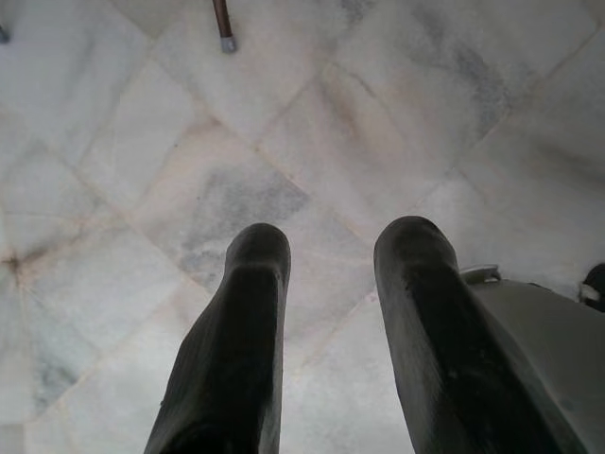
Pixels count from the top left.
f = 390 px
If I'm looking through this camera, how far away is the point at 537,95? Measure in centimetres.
Maybe 57.8 centimetres.
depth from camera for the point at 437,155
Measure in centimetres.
Its depth is about 59.7 centimetres.
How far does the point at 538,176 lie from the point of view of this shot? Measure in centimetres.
Around 57.7 centimetres.
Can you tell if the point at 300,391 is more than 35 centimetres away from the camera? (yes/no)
Yes
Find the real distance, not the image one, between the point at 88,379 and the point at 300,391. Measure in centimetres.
Straight line: 38.5 centimetres.
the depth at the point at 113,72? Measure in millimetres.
Maybe 673 millimetres.
